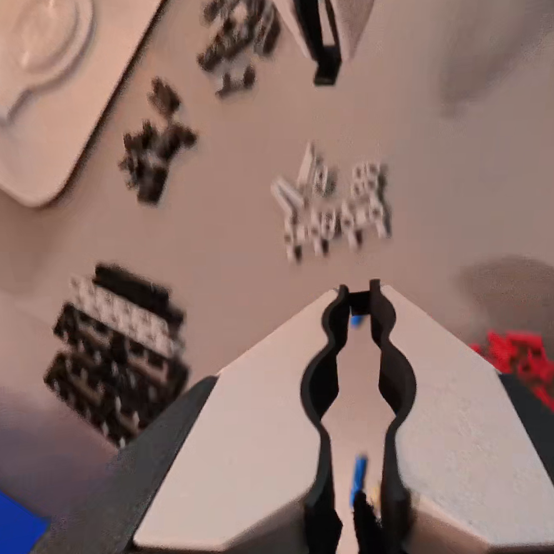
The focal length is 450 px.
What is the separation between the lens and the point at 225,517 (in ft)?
0.213

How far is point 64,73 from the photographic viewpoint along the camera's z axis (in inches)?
14.73

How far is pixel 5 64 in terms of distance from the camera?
0.407 m

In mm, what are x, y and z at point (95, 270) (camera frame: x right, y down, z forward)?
(-113, 1, 324)

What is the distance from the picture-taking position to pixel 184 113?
1.053ft

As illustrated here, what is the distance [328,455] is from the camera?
0.073 meters

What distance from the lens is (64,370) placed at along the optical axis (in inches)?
12.17

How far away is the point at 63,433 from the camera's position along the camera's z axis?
30.2 cm

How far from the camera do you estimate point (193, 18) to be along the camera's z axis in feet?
1.106

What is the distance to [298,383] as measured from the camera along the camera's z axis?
0.300 ft
